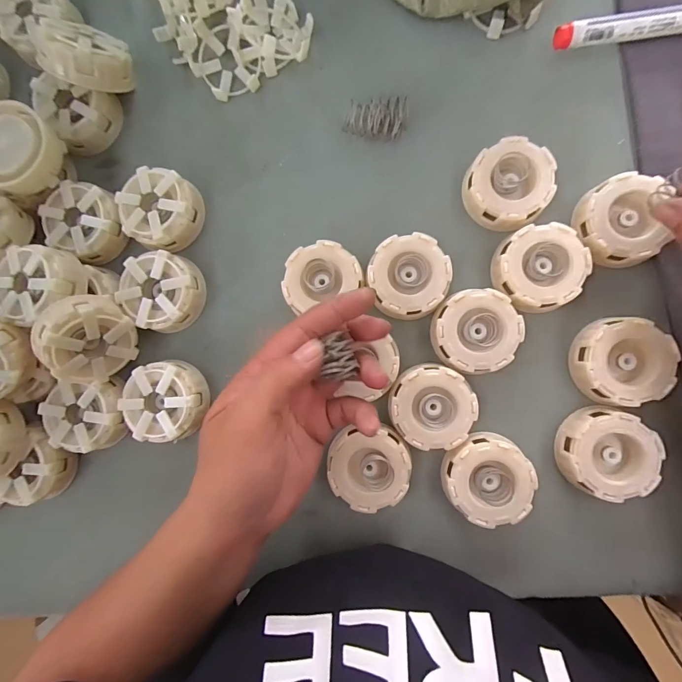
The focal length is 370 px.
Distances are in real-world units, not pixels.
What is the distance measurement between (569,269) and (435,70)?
7.32 inches

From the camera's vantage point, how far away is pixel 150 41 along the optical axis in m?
0.306

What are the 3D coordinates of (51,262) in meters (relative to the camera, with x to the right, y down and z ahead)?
(-0.203, -0.055, 0.256)

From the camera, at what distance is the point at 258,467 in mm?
184

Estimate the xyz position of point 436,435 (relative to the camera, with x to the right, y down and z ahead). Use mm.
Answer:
(69, 69, 265)

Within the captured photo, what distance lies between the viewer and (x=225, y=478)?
182mm

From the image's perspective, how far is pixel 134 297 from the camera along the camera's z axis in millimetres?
278

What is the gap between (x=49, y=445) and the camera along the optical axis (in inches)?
10.95

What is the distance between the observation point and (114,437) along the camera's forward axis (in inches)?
11.20

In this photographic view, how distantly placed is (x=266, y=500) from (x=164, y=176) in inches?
9.59

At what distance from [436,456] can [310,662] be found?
15.0 cm

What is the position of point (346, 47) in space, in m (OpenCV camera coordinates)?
(0.005, -0.238, 0.296)

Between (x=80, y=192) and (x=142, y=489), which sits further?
(x=142, y=489)

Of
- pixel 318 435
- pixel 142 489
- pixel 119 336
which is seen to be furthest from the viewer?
pixel 142 489

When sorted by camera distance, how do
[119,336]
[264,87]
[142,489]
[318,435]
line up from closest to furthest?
[318,435] < [119,336] < [264,87] < [142,489]

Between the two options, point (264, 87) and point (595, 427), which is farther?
point (264, 87)

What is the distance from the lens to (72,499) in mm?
307

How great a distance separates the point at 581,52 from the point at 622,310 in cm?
19.7

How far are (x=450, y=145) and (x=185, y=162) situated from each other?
8.34 inches

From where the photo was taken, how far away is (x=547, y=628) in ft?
0.680

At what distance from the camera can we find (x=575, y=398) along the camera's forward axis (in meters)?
0.277

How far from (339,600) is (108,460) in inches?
8.39
